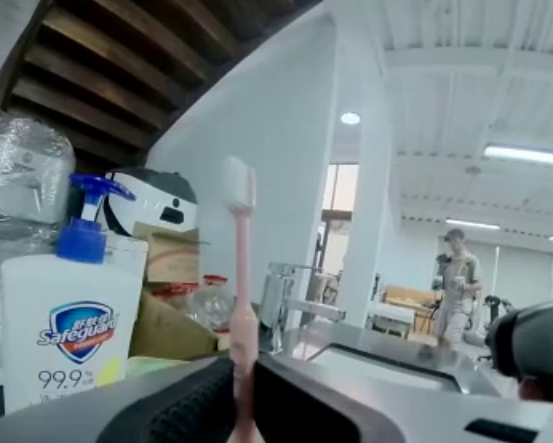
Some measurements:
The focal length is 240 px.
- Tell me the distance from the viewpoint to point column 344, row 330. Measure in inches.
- Around 29.2 inches
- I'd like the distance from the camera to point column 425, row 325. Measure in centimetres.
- Around 420.9 centimetres
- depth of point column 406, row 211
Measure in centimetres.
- Around 479.2 centimetres
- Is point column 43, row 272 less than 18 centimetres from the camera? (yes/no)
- Yes
